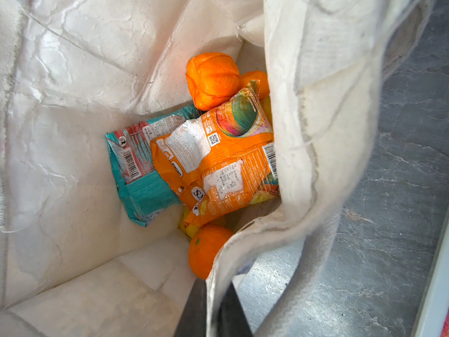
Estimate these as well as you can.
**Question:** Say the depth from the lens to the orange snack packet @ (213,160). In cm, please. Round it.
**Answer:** approx. 25 cm

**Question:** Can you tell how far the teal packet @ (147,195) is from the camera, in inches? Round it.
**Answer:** approx. 11 in

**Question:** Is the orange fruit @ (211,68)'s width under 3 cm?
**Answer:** no

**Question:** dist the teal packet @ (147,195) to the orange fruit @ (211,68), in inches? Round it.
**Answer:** approx. 6 in

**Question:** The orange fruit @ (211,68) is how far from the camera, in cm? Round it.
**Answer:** approx. 24 cm

